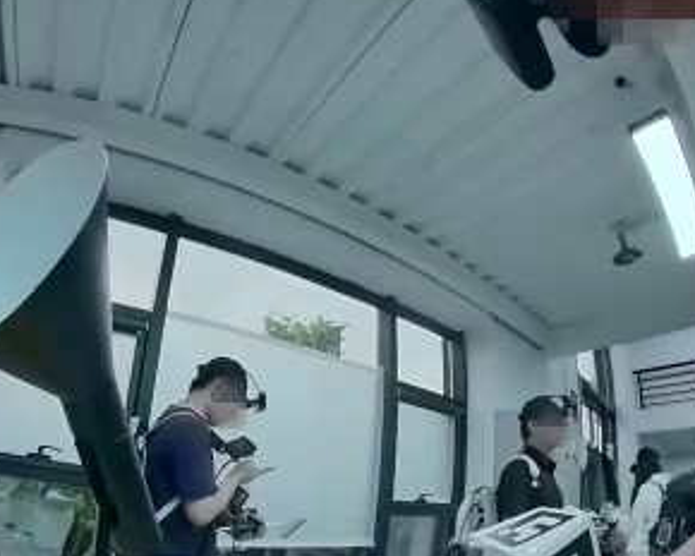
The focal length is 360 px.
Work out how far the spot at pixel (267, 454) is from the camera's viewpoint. That's 1.84m.
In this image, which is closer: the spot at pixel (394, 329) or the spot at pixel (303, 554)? The spot at pixel (303, 554), I think.
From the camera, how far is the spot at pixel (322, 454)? Approximately 2.09m.
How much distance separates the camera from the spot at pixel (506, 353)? About 3.40m.
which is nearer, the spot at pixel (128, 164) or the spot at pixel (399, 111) Pretty sure it's the spot at pixel (128, 164).
